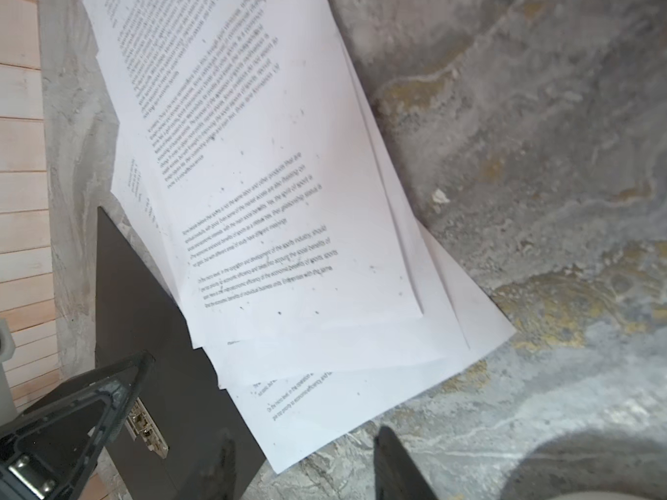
the files @ (x=258, y=176) distance from lens: 19.8 centimetres
pixel (x=534, y=52) depth from viewpoint: 11.6 centimetres
nearest to cam (pixel (x=317, y=103)|pixel (x=286, y=326)): pixel (x=317, y=103)
pixel (x=276, y=481) observed depth: 26.0 centimetres
pixel (x=202, y=210)/pixel (x=518, y=9) farther from lens: pixel (x=202, y=210)
pixel (x=66, y=193) range from camera: 39.9 centimetres
